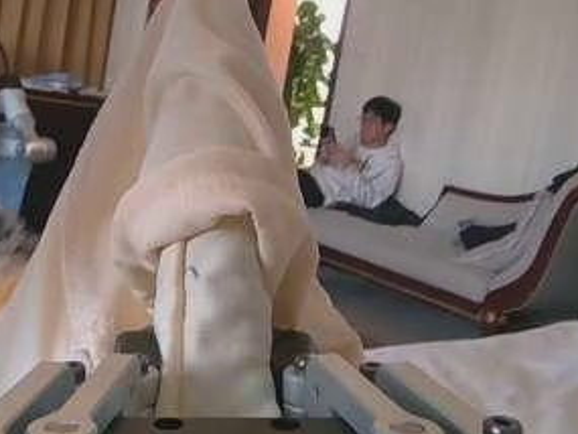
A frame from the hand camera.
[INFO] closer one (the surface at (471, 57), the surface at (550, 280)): surface at (550, 280)
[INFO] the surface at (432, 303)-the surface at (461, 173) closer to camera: surface at (432, 303)
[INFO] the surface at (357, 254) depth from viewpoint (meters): 3.90
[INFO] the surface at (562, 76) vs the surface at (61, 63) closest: surface at (562, 76)
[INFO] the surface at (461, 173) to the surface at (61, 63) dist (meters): 2.91
